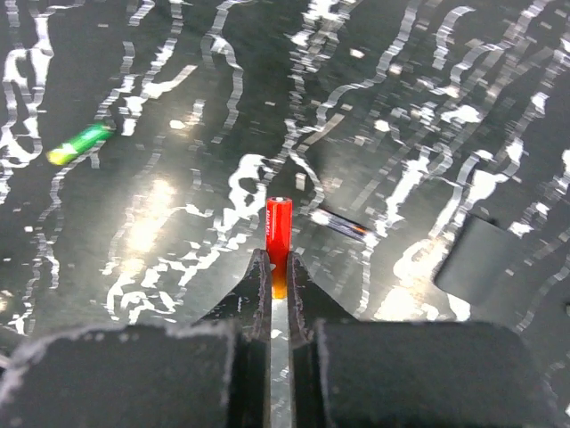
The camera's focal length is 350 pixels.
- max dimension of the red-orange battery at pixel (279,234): 4.2 cm
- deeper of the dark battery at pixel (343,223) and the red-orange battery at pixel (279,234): the dark battery
